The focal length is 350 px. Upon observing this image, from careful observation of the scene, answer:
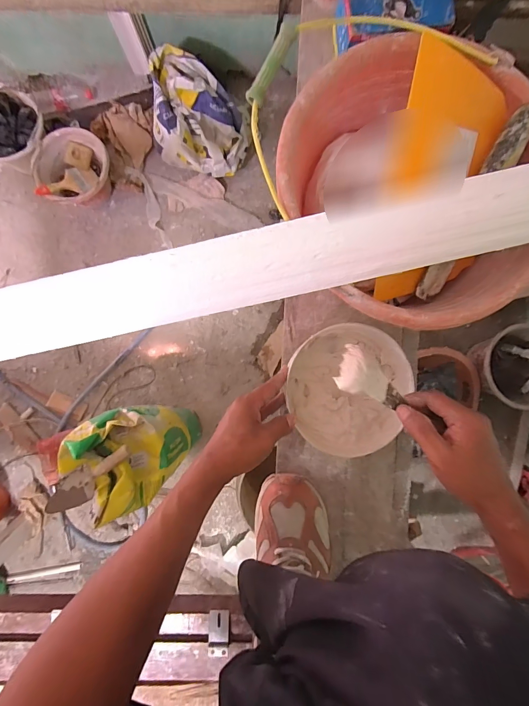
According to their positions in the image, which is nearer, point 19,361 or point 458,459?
point 458,459

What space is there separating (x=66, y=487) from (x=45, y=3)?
1.040 meters

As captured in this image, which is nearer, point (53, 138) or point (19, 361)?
point (53, 138)

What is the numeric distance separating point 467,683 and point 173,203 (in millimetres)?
1458

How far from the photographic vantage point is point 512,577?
331 millimetres

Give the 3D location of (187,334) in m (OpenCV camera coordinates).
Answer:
(-0.296, -0.072, 1.327)

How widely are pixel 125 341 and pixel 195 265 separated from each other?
3.531ft

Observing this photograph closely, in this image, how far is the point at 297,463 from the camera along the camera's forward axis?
1.752 ft

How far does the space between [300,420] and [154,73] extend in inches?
47.19

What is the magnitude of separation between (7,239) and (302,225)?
1.450 m

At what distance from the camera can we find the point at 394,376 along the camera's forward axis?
0.519 meters

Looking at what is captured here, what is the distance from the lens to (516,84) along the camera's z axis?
339 millimetres

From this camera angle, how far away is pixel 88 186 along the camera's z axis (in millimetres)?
1185

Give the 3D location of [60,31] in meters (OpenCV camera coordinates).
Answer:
(-0.704, -1.110, 1.193)

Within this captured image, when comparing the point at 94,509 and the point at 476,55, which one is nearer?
the point at 476,55

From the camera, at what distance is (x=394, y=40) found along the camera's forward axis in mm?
338

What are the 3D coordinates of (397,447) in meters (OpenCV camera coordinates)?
(0.209, 0.148, 0.541)

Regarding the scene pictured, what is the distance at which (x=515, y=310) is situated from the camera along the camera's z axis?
1.264 metres

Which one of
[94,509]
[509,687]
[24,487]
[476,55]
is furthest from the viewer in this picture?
[24,487]

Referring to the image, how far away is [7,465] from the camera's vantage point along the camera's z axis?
1.307m

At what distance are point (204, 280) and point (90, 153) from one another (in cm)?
122.1

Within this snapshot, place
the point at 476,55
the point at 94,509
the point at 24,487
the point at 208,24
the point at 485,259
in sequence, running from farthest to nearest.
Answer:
the point at 24,487
the point at 208,24
the point at 94,509
the point at 485,259
the point at 476,55

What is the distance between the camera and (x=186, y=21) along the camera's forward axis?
1133 millimetres
